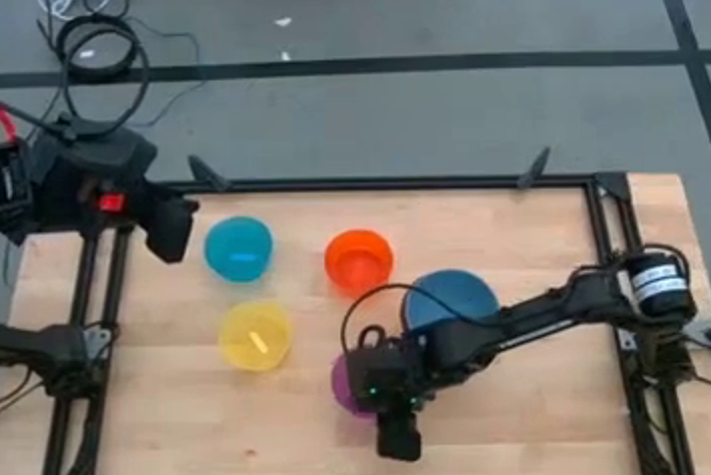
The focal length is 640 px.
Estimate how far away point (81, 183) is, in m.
0.596
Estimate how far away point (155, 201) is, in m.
0.697
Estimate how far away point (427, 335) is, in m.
0.798
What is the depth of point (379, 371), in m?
0.803
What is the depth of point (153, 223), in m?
0.683
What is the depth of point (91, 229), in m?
0.674
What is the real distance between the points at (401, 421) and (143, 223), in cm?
44.6
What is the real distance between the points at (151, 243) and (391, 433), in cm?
41.9
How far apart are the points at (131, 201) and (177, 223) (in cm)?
6.8
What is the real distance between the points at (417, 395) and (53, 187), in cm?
51.5
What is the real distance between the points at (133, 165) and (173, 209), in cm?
6.2
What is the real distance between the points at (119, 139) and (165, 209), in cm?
8.9
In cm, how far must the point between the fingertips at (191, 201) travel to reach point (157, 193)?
4.3
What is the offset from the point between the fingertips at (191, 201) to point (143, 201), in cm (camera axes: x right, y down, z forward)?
-3.2, 1.0, -8.3
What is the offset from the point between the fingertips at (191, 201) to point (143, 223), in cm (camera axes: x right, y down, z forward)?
-3.4, 3.4, -7.9
